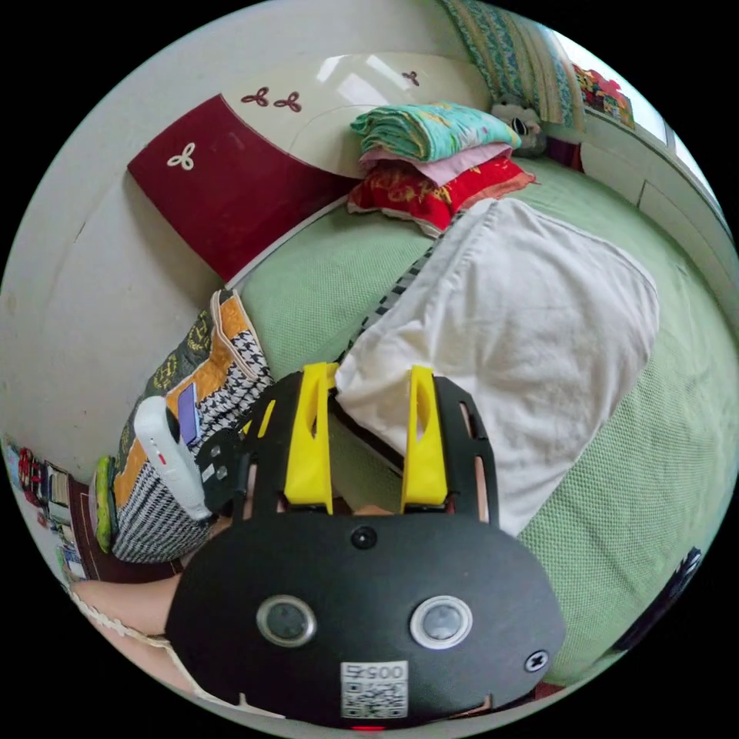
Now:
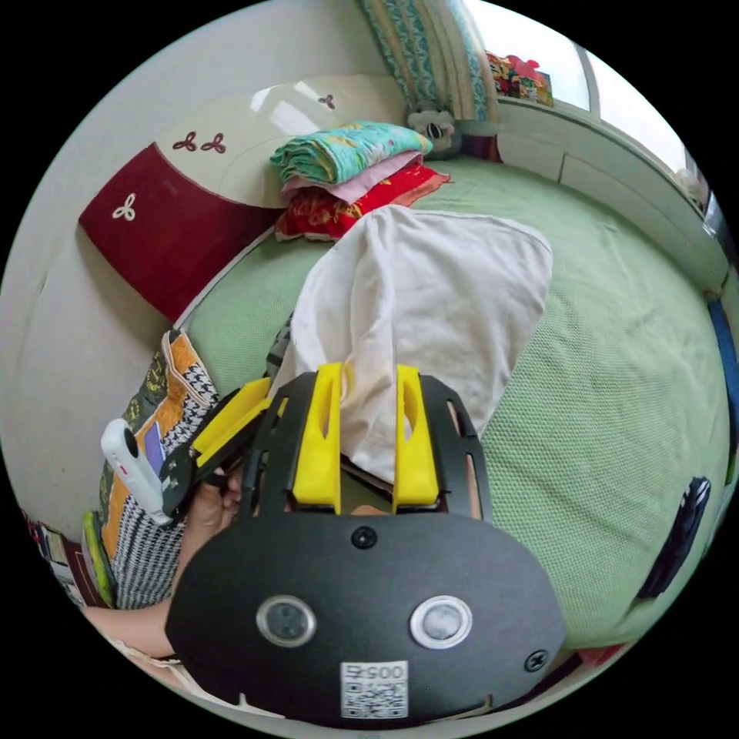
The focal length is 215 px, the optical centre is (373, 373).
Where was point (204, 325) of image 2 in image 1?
[260, 290]
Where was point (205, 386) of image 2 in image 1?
[255, 356]
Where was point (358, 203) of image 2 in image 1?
[447, 187]
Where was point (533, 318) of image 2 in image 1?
[639, 368]
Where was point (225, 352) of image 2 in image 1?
[283, 323]
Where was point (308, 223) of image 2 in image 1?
[387, 198]
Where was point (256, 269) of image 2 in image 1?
[324, 239]
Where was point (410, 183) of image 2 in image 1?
[499, 176]
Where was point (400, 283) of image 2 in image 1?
[528, 296]
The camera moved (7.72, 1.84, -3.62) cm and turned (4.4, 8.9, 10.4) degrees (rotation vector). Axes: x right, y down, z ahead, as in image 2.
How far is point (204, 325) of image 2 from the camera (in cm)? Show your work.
Match in image 1: (260, 290)
Lens distortion: too large to triangulate
Depth ~ 51.0 cm
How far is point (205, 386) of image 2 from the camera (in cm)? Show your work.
Match in image 1: (255, 356)
Lens distortion: too large to triangulate
Depth ~ 42.9 cm
